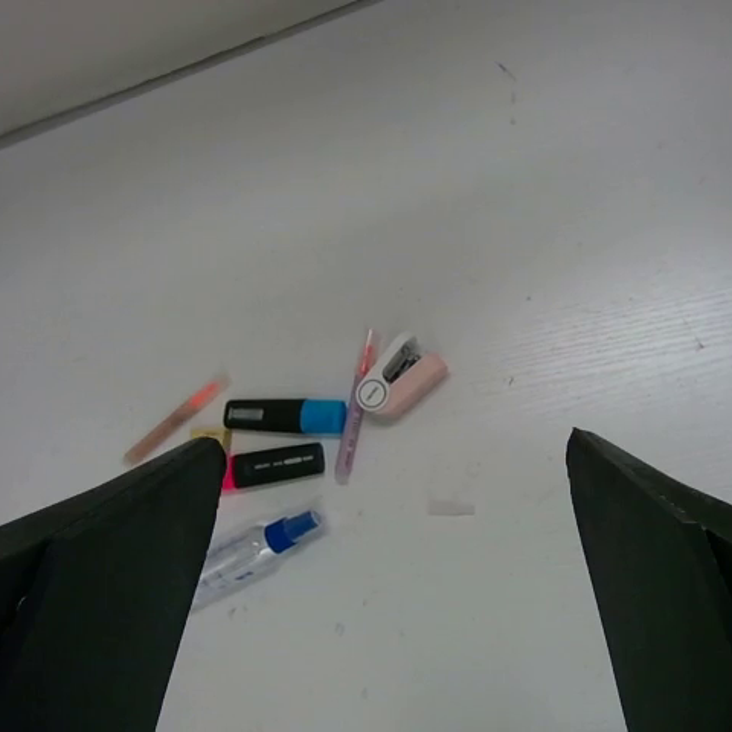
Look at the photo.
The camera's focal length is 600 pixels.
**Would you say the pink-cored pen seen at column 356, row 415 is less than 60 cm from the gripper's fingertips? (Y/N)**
Y

